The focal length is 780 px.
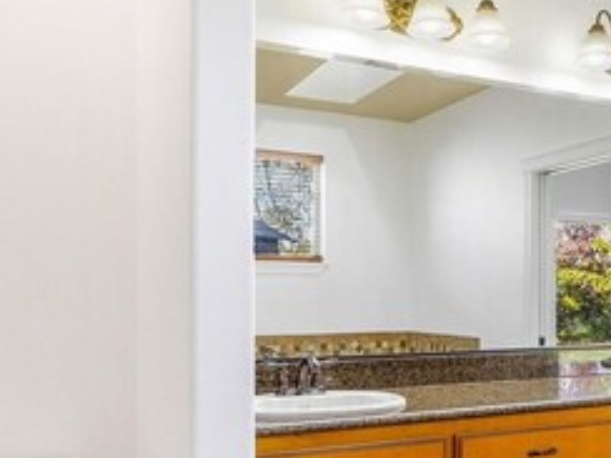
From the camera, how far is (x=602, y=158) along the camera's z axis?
295 cm

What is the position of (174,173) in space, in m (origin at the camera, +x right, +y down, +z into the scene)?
(-0.25, -0.10, 1.66)

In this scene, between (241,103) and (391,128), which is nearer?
(241,103)

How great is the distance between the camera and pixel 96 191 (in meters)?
2.29

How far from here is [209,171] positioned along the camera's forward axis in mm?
1433

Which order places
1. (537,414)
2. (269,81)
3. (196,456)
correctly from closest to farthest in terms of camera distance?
(196,456)
(537,414)
(269,81)

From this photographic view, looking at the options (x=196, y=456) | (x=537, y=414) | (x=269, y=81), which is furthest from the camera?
(x=269, y=81)

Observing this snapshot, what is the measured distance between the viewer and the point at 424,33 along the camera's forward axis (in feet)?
8.44

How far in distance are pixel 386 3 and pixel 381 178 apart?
0.56 meters

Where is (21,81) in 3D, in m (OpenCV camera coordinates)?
(-0.71, -0.37, 2.26)

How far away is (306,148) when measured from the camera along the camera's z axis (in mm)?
2566

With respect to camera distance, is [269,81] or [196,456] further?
[269,81]

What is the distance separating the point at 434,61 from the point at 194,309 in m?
1.54

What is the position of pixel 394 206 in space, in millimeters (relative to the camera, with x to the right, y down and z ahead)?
(310, -74, 2644)

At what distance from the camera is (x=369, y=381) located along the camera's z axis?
2502 millimetres

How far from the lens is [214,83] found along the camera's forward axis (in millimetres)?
1444

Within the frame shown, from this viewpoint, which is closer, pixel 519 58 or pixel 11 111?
pixel 11 111

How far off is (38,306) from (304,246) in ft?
2.53

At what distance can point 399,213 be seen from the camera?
2644mm

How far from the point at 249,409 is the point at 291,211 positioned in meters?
1.18

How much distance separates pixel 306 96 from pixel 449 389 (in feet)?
3.41

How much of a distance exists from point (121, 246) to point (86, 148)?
28cm

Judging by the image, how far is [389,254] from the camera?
2615mm
